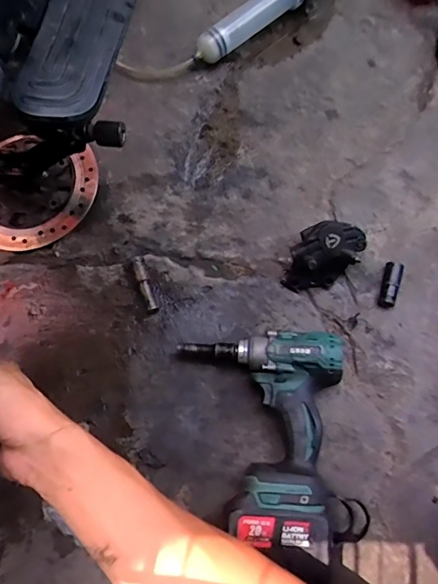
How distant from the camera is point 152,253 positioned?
0.654 m

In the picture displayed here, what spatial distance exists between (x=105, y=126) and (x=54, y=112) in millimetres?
175

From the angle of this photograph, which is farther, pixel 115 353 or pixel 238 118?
pixel 238 118

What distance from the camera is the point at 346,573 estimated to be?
20.44 inches

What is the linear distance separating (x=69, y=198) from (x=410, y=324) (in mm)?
508

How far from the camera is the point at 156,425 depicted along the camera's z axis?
1.919 feet

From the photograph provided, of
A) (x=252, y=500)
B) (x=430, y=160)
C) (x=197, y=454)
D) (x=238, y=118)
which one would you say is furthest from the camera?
(x=238, y=118)

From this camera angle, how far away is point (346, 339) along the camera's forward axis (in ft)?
1.991

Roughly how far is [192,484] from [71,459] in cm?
26.7

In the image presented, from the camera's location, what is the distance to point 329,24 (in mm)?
748

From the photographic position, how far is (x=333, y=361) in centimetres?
53.1

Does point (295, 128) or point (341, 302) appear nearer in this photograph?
point (341, 302)

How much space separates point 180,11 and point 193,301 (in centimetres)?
49.7

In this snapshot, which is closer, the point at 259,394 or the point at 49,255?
the point at 259,394

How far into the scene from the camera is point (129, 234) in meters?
0.663

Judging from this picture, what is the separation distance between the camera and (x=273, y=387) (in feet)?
1.805

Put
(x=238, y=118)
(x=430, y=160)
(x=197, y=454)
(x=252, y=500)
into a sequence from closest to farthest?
(x=252, y=500)
(x=197, y=454)
(x=430, y=160)
(x=238, y=118)

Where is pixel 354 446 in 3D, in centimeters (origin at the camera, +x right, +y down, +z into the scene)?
(16.5, 18.9, 56.0)

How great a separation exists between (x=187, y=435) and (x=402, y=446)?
0.267 meters

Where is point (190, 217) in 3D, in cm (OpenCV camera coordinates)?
(-4.2, -10.9, 67.1)

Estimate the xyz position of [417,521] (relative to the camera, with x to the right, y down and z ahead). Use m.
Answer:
(0.230, 0.265, 0.529)

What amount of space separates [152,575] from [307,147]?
22.45 inches

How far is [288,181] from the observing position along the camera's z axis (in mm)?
673
